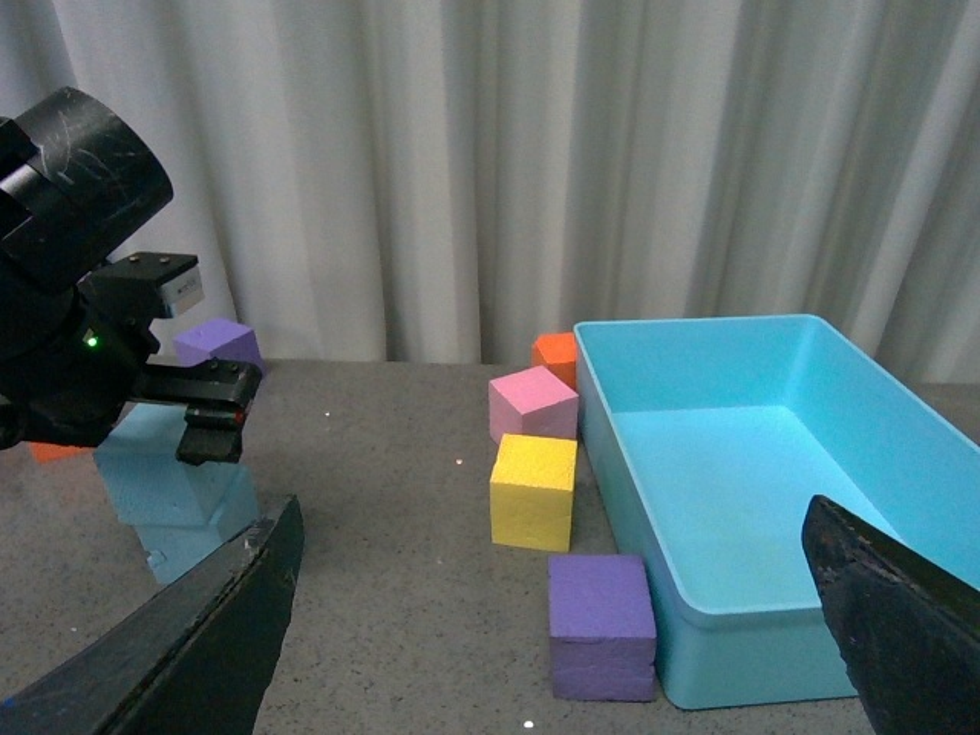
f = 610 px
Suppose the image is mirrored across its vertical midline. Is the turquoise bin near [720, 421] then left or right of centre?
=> Left.
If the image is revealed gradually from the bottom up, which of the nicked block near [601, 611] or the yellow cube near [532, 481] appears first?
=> The nicked block.
